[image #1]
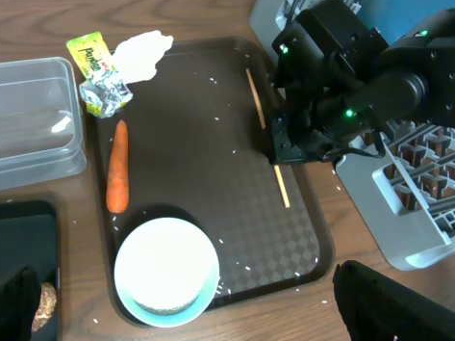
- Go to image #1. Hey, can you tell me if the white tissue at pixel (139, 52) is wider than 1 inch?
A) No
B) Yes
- B
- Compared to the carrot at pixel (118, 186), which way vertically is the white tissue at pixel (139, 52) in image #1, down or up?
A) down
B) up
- B
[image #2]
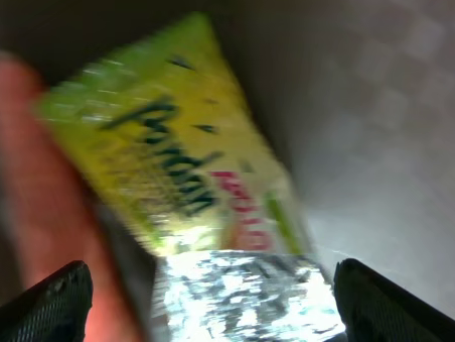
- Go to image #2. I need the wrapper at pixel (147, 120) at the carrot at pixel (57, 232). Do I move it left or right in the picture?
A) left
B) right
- A
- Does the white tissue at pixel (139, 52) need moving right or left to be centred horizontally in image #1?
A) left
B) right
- B
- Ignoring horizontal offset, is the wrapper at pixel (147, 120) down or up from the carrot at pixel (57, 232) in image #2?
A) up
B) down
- A
